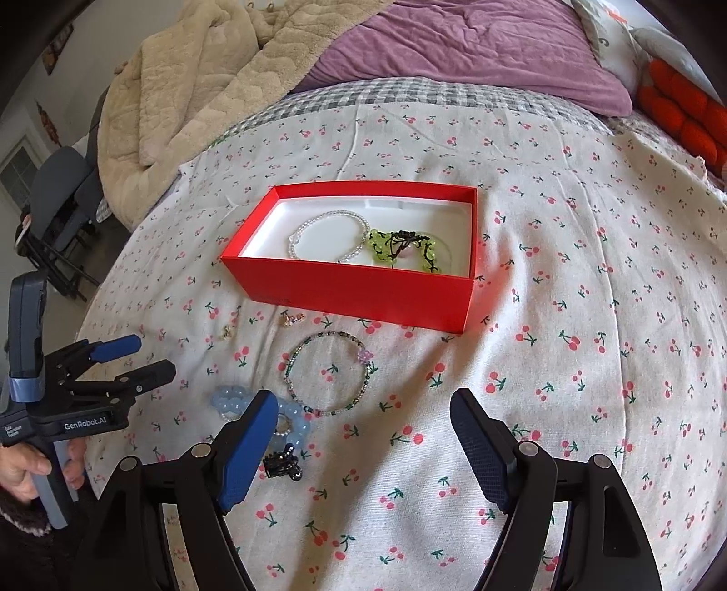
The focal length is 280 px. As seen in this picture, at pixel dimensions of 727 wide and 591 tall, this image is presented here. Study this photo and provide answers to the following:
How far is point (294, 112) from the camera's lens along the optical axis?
14.75 inches

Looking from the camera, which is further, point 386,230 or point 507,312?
point 386,230

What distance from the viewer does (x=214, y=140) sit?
1.443 feet

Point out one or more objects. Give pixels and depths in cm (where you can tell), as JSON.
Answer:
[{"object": "red box", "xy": [355, 286], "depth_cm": 17.3}, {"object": "thin beaded bracelet", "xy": [291, 368]}, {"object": "purple pillow", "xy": [454, 49]}, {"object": "beige blanket", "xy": [191, 91]}, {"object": "clear bead bracelet", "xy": [327, 234]}, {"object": "dark chair", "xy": [59, 200]}]

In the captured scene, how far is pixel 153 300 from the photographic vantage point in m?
0.264

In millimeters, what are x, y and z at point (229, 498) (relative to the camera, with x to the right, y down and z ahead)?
(-38, 50, 61)

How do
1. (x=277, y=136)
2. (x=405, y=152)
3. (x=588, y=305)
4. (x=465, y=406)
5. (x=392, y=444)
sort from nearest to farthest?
(x=465, y=406), (x=392, y=444), (x=588, y=305), (x=405, y=152), (x=277, y=136)

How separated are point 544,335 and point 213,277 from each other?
0.298m

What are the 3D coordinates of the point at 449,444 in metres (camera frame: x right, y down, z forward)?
(0.049, 0.072, 0.147)

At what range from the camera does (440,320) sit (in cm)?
17.9

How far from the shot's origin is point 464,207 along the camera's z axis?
0.190m

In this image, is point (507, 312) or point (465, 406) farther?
point (507, 312)

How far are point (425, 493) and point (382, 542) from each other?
0.128 ft

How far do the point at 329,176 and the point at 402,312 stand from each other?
8.61 inches

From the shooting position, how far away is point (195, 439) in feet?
0.589

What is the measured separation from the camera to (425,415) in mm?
151

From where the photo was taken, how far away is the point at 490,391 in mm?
160

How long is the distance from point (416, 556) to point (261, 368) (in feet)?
0.561
